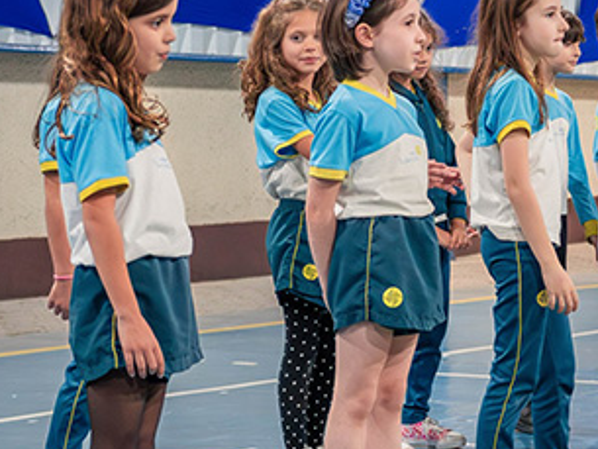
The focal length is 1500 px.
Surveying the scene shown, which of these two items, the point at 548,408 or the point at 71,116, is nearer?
the point at 71,116

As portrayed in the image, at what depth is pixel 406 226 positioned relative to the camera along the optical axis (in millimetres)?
4033

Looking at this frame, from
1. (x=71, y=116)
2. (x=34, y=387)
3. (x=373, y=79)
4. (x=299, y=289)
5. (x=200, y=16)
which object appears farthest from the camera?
(x=200, y=16)

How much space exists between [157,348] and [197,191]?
8.43m

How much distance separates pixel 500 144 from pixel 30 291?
6893 millimetres

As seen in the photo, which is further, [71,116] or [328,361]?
[328,361]

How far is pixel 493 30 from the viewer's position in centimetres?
450

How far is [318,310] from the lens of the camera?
17.2ft

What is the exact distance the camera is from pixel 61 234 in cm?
447

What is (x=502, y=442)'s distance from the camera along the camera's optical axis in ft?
14.3

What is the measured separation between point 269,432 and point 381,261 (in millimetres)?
2401

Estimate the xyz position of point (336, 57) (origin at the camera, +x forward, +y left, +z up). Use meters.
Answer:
(4.11, -0.10, 0.46)

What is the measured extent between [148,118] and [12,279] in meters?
7.27

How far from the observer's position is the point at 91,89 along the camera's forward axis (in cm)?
343

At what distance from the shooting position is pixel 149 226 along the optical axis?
351 centimetres

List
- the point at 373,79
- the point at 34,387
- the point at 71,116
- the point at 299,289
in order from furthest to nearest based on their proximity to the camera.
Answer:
1. the point at 34,387
2. the point at 299,289
3. the point at 373,79
4. the point at 71,116

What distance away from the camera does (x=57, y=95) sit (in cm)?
360

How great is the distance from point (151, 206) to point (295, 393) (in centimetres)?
186

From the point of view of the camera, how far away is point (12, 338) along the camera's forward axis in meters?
9.47

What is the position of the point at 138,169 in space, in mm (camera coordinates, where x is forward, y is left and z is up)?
(3495, 369, 126)

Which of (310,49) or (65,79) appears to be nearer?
(65,79)

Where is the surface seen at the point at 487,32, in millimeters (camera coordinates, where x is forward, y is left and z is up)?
(4525, -569, 582)

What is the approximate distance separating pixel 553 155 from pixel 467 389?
2865 millimetres
